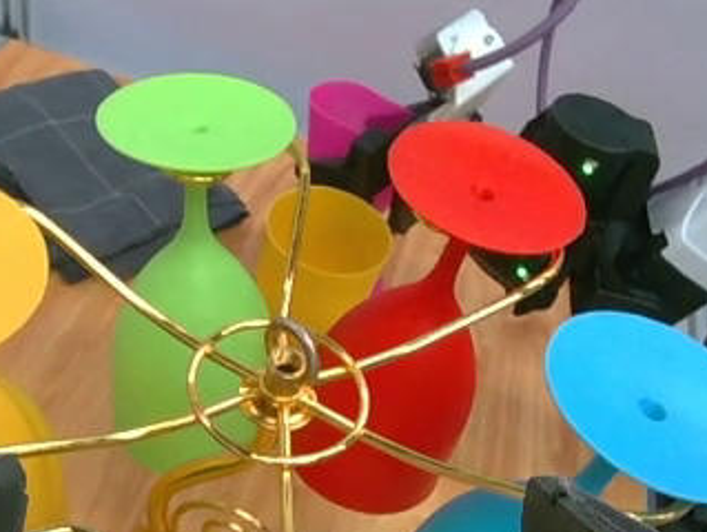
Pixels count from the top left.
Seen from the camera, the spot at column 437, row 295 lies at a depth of 36.6 centimeters.
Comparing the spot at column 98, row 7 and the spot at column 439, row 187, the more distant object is the spot at column 98, row 7.
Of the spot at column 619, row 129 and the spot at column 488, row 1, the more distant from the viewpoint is the spot at column 488, row 1.
